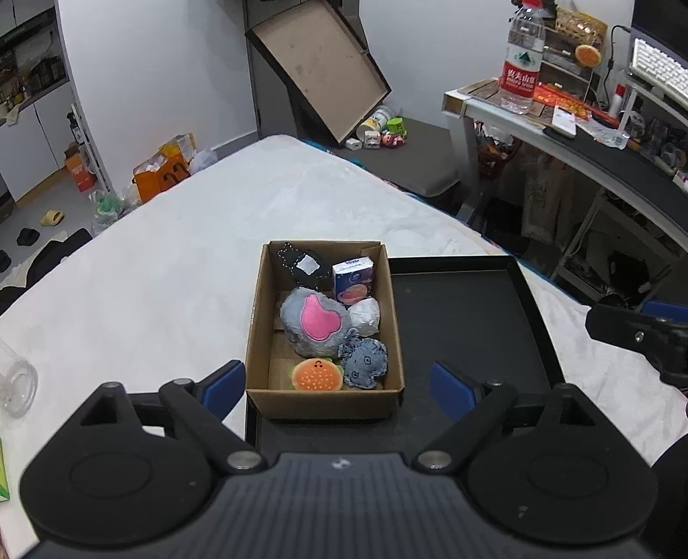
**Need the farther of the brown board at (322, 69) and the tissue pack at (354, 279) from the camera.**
brown board

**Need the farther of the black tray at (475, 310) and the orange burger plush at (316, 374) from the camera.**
black tray

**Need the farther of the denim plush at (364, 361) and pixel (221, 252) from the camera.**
pixel (221, 252)

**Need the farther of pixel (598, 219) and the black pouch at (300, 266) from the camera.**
pixel (598, 219)

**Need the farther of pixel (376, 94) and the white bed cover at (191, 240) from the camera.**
pixel (376, 94)

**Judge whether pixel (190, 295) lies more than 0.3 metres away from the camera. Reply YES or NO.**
YES

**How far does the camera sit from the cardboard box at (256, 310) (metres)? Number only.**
0.339

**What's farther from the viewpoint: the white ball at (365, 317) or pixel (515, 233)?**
pixel (515, 233)

